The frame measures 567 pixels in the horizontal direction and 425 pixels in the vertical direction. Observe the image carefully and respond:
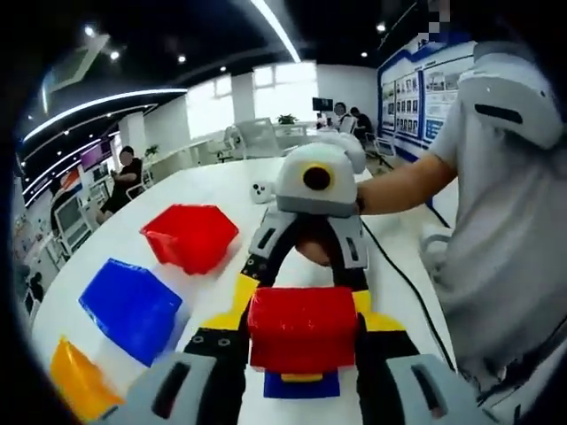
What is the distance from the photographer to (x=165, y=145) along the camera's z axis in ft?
13.842

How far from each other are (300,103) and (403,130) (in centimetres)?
264.2

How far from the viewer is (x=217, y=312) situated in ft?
0.729

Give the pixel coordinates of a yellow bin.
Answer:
[75,381]

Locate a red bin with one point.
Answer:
(190,235)

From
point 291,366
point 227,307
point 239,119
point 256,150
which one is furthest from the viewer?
point 239,119

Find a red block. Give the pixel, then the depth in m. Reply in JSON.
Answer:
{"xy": [301, 341], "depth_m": 0.089}

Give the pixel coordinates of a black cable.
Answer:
(417,294)

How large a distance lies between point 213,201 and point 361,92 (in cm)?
467.5

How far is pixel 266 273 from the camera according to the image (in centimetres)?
15.0

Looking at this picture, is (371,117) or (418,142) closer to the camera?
(418,142)

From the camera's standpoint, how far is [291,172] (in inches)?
6.01

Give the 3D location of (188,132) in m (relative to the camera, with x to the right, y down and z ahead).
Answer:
(-3.067, -2.714, 4.109)

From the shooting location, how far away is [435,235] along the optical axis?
0.445 meters

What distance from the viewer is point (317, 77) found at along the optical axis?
3431 millimetres

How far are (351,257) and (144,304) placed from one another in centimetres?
26.5

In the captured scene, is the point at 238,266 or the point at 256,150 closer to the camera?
the point at 238,266

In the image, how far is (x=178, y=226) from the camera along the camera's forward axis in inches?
13.61

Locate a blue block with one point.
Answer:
(301, 386)

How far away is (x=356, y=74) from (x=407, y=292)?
4993mm

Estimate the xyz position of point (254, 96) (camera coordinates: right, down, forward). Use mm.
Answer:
(-1064, -3315, 3771)

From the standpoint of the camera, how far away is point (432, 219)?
5.659ft

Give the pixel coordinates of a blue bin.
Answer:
(133, 305)
